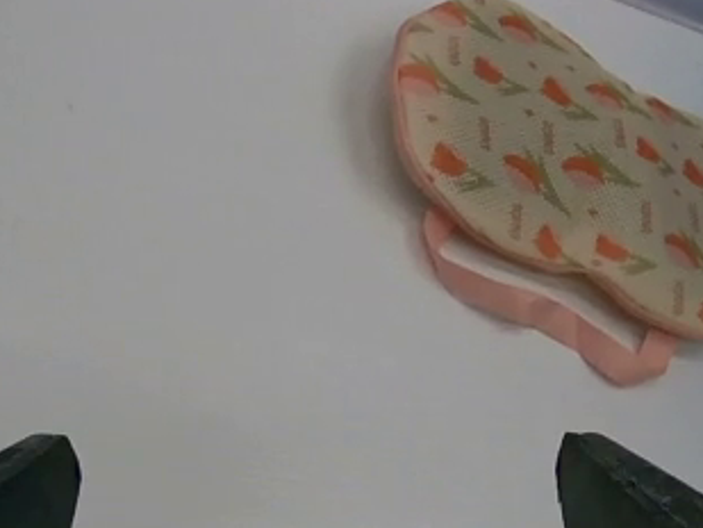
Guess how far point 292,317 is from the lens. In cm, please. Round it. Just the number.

47

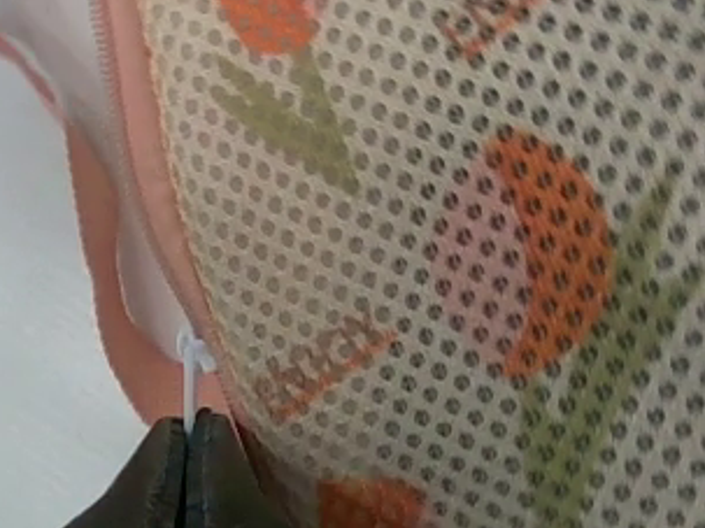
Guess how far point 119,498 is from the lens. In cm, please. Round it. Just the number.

10

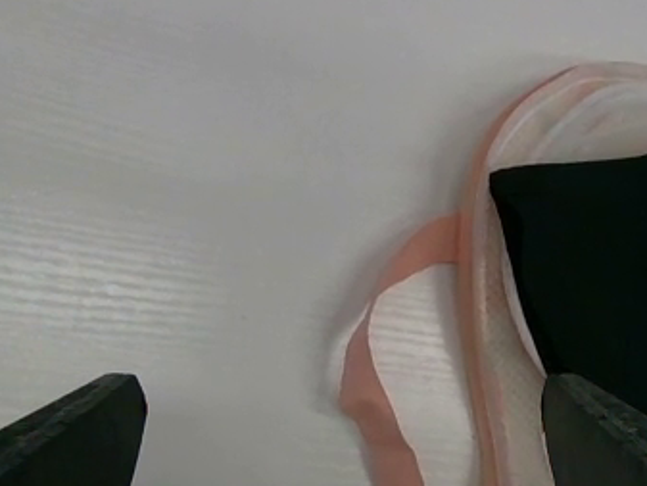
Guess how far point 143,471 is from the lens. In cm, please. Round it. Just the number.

27

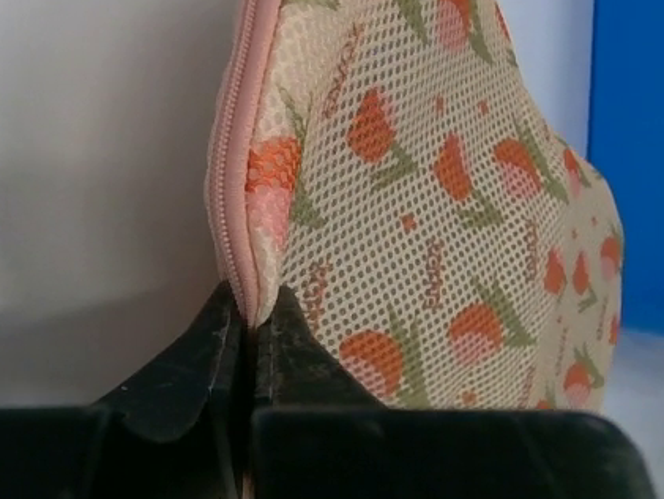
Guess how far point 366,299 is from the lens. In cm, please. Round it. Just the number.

17

